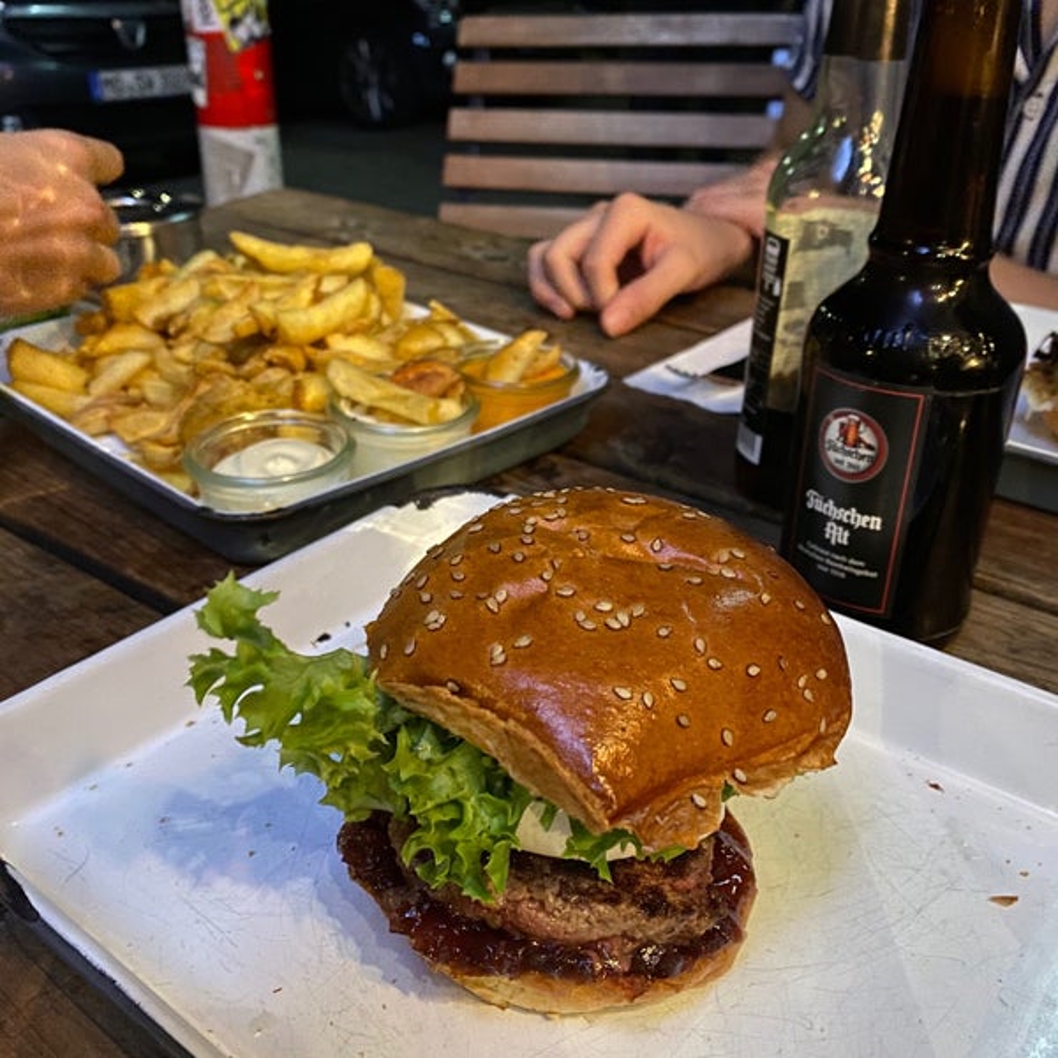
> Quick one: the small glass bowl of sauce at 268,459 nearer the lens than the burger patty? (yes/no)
no
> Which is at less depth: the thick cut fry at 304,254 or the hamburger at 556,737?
The hamburger is closest.
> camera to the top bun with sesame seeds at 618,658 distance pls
About 43.2cm from the camera.
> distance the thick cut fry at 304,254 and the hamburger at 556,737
The distance is about 39.3cm.
